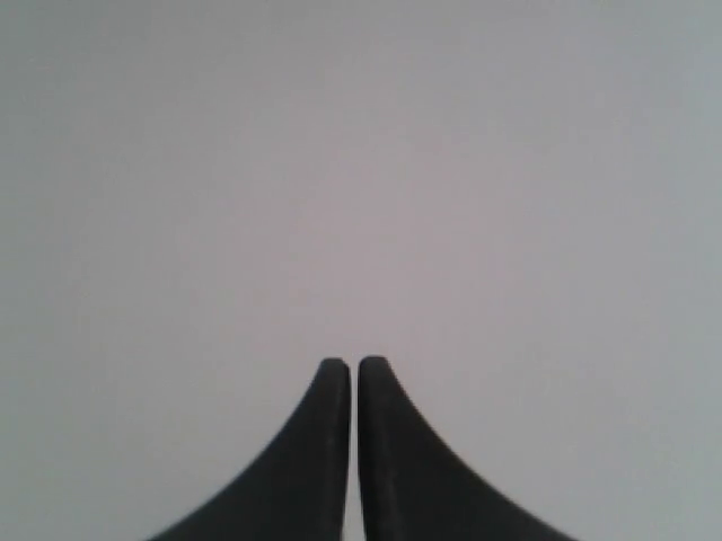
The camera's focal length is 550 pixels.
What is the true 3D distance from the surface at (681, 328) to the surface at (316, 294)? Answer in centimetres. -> About 23.7cm apart.
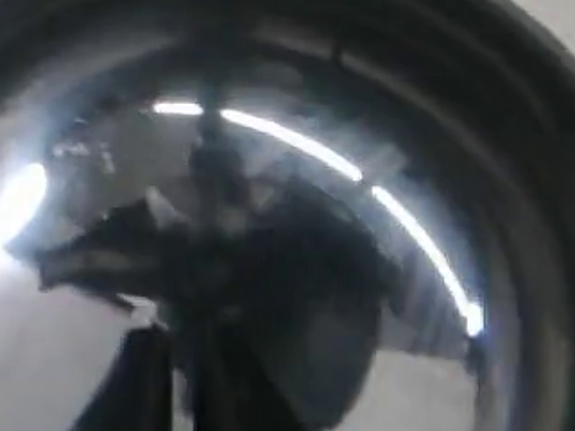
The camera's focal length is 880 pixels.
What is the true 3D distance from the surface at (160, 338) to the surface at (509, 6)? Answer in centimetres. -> About 14.3cm apart.
